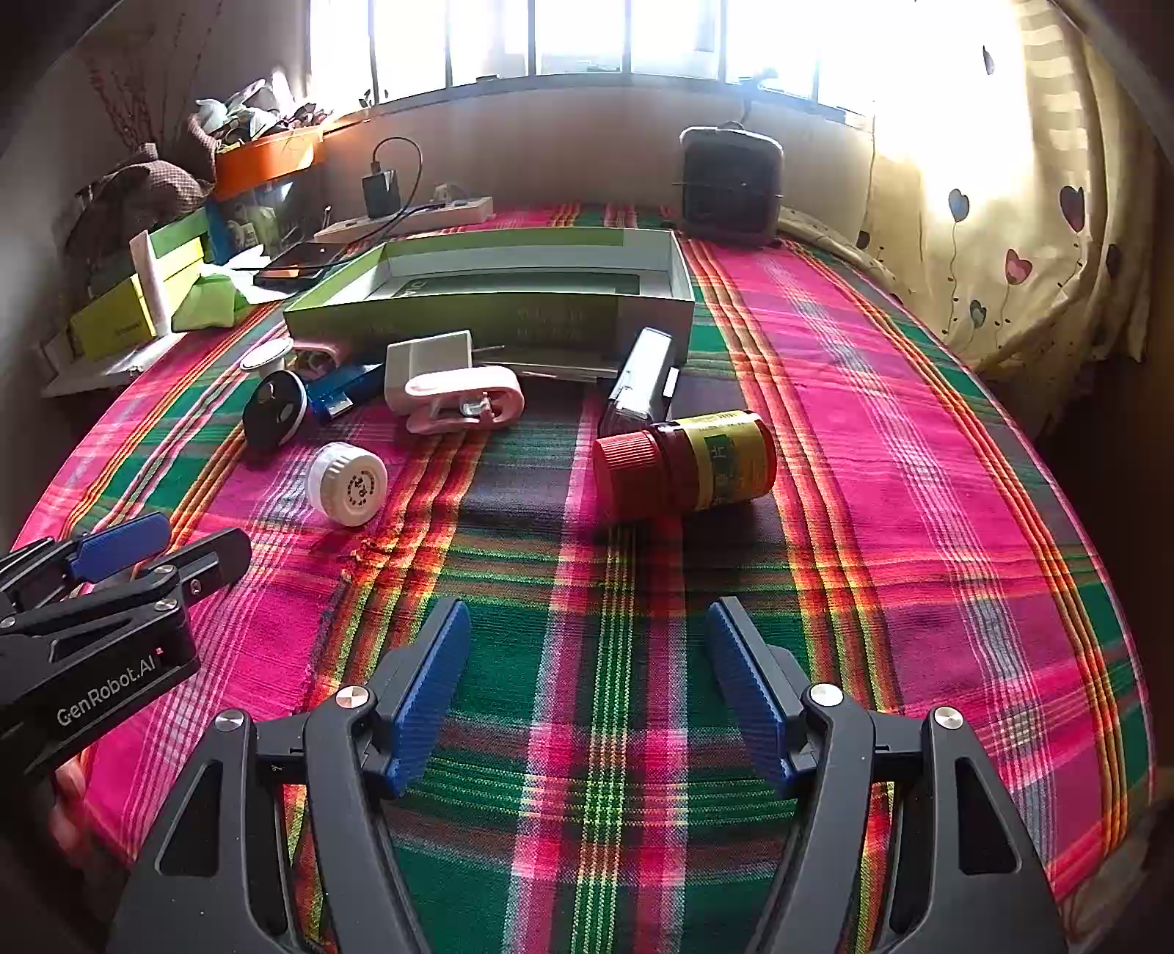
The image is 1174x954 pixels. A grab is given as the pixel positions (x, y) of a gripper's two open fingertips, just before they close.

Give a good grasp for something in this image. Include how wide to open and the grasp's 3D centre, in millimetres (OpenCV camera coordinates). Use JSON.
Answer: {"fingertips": [[263, 545], [448, 460]], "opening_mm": 79, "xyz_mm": [-84, 4, 150]}

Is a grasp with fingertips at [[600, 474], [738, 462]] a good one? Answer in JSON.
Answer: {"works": false, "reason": "too_narrow"}

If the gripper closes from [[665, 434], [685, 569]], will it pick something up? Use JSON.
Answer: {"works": true}

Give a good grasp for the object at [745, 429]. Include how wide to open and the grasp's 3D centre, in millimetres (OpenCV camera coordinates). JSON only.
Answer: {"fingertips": [[548, 478], [779, 459]], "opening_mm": 88, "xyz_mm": [32, -9, 159]}

